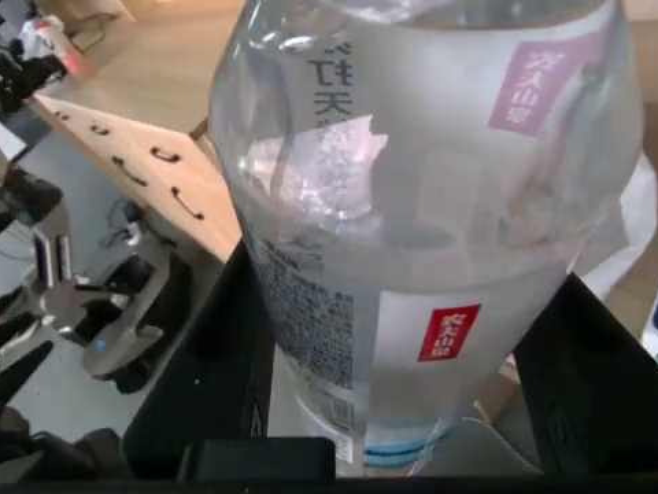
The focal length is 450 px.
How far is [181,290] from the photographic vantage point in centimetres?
198.0

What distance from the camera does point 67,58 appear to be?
1.239 metres

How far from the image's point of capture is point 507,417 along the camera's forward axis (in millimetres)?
1096

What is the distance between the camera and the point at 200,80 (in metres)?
0.888

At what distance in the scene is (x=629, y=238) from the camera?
1.626 feet
